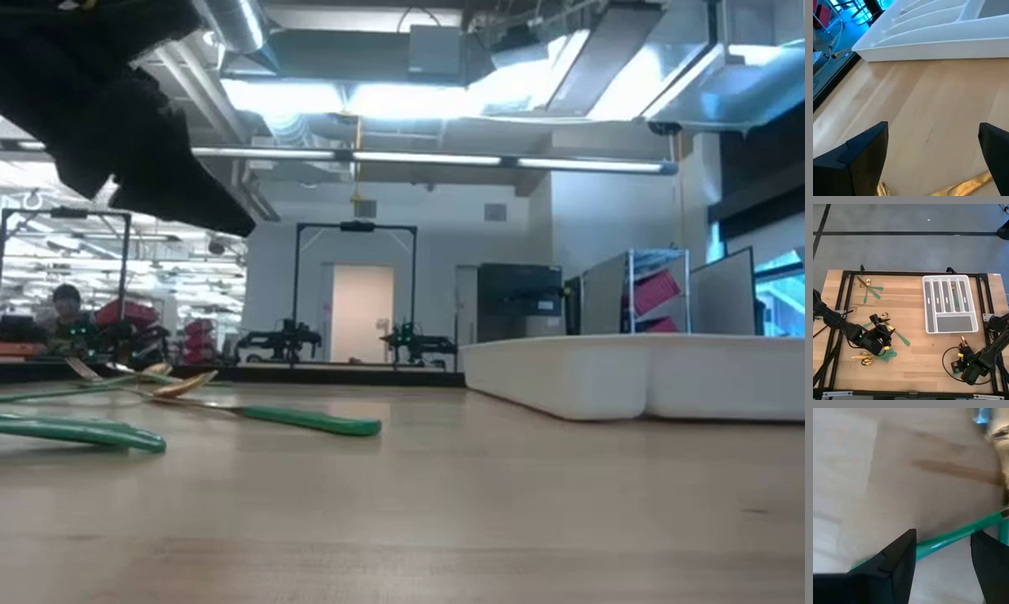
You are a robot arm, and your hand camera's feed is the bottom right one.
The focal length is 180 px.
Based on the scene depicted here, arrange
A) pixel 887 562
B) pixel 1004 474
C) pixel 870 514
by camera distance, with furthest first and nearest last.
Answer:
1. pixel 870 514
2. pixel 1004 474
3. pixel 887 562

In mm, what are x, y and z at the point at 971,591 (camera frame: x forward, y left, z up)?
(125, -45, -63)

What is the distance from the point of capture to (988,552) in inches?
2.92

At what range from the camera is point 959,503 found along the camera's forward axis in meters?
0.11

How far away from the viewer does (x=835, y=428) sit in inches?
4.47

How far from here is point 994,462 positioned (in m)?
0.09

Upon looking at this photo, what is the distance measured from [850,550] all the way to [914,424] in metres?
0.10

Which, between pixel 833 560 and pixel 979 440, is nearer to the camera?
pixel 979 440

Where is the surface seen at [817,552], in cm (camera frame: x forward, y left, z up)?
(15.1, 7.5, -3.8)

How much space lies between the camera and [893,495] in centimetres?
11.8

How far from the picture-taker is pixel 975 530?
9.4cm

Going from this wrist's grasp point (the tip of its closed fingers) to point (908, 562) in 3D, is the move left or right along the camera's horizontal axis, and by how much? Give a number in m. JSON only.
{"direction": "left", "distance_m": 0.022}

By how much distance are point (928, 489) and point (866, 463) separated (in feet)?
0.14

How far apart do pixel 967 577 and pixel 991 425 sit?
9.8cm

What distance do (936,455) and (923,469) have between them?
11mm

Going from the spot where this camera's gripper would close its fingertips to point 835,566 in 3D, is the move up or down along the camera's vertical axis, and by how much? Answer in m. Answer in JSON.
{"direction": "down", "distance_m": 0.031}

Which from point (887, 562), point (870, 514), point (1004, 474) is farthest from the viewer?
point (870, 514)

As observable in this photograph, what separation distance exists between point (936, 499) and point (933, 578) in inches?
2.37

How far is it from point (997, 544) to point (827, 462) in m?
0.11

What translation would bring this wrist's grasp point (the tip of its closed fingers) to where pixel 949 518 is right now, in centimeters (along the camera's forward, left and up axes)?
(0.4, -0.4, 1.1)

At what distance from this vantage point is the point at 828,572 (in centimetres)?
15.4

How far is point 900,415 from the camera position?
0.332ft

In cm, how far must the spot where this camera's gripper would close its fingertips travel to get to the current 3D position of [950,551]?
1.3

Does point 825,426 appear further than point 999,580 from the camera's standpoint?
Yes

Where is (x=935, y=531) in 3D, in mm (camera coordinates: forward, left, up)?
(118, -17, -17)

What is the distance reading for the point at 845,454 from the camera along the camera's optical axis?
117 mm

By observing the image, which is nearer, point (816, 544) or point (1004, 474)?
point (1004, 474)
